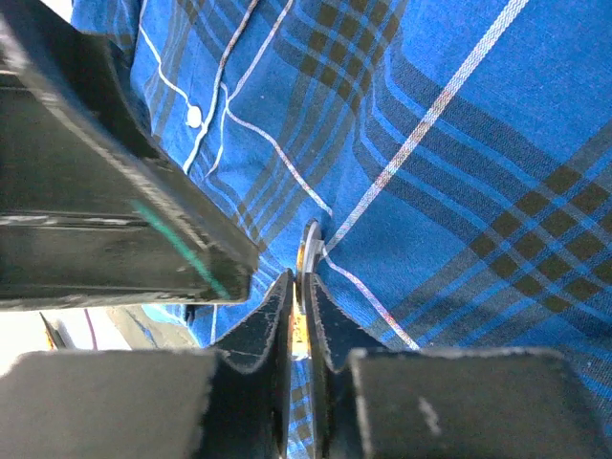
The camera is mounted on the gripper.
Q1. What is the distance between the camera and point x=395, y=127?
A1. Approximately 0.128 m

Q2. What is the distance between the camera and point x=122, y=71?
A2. Approximately 0.168 m

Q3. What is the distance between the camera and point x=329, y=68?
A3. Approximately 0.150 m

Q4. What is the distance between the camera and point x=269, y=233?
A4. Approximately 0.203 m

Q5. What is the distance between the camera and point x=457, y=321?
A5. Approximately 0.133 m

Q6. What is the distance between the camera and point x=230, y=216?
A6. Approximately 0.228 m

